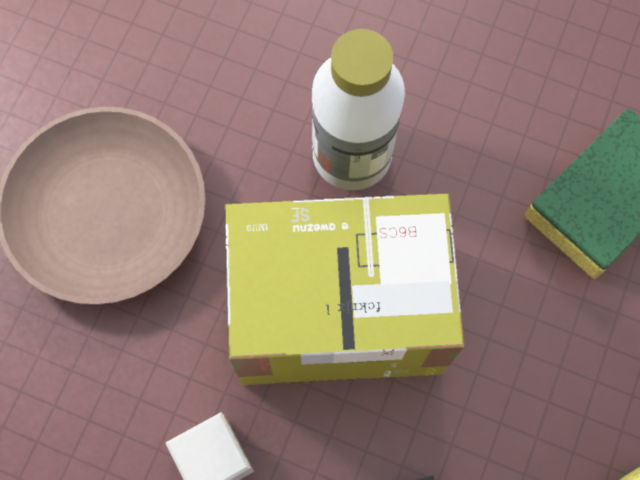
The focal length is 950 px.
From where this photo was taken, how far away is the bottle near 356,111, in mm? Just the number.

473

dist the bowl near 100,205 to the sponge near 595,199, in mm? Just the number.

286

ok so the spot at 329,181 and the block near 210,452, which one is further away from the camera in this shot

spot at 329,181

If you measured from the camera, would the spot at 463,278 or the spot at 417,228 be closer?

spot at 417,228

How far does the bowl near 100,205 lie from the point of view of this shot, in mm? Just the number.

556

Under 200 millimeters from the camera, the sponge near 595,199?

no

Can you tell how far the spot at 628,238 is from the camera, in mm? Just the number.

530

